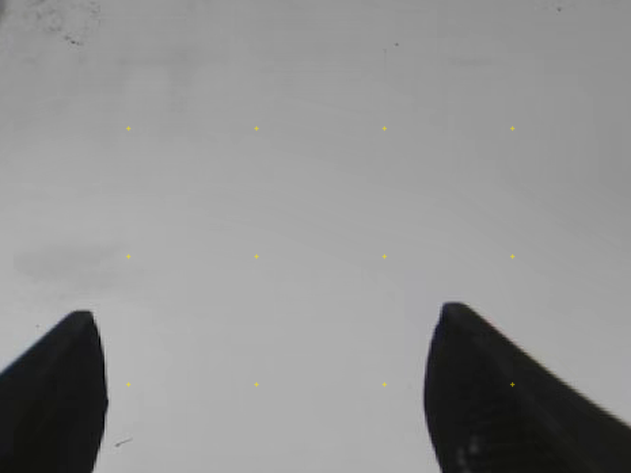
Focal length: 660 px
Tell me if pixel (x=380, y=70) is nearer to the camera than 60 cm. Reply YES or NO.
YES.

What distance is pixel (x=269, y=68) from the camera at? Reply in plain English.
Approximately 41.9 cm.

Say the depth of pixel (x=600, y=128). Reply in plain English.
I'd say 42.4 cm.

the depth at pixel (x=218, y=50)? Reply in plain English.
42.1 cm.

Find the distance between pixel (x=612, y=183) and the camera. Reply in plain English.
The camera is 40.3 cm from pixel (x=612, y=183).

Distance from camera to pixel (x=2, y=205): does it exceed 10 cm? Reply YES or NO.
YES.

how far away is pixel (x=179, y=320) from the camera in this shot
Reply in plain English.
I'd say 32.8 cm.

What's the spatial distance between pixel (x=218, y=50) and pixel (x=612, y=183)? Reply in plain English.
Somewhere around 25.1 cm.

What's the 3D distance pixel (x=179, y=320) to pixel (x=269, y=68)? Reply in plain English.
~17.9 cm

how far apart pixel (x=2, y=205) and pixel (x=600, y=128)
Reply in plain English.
Somewhere around 35.5 cm.

